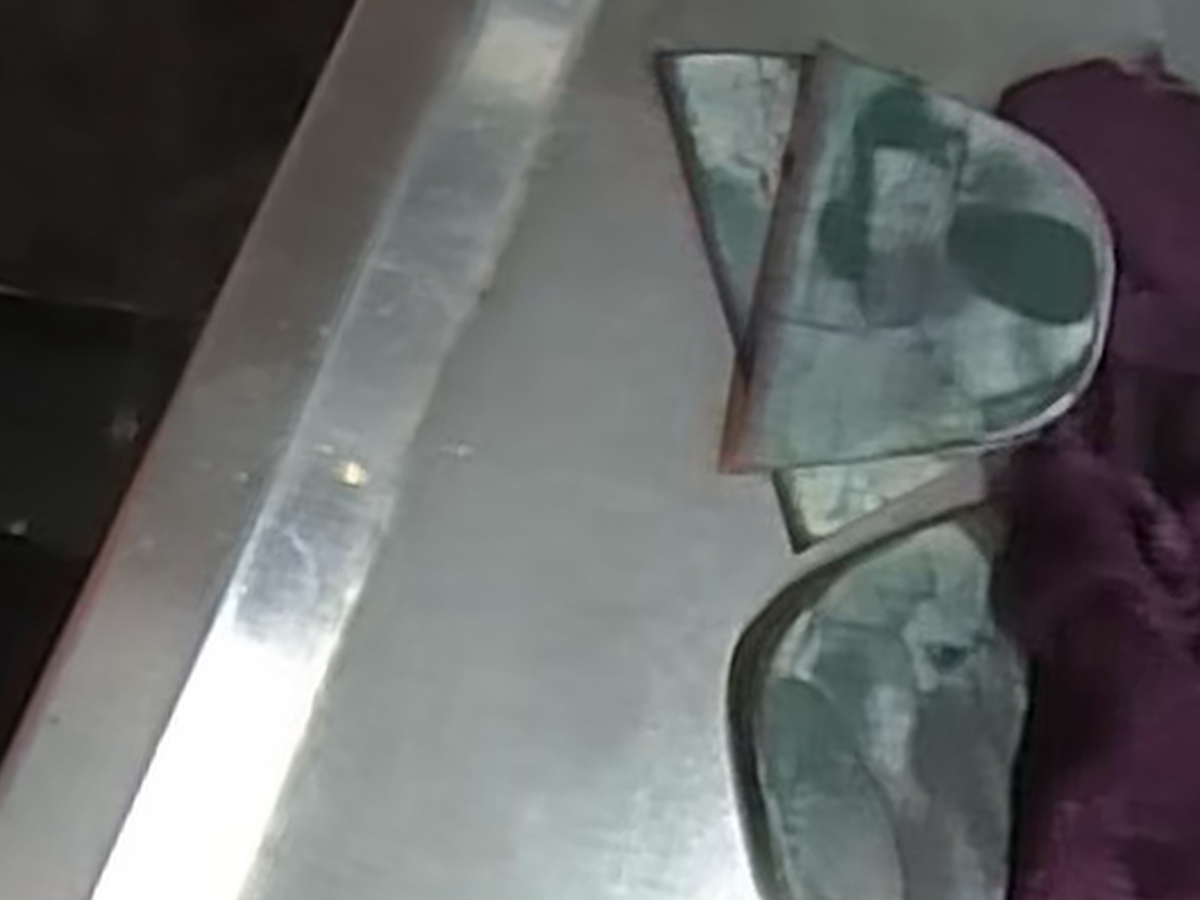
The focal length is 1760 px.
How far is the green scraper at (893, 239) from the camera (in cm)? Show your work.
Edges: (837, 52), (837, 466)
Real size ≈ 7.7 cm
Size in pixels = 466 - 52 = 414 px
Depth = focal length * real size / size in pixels = 1760 * 7.7 / 414 = 32.7 cm
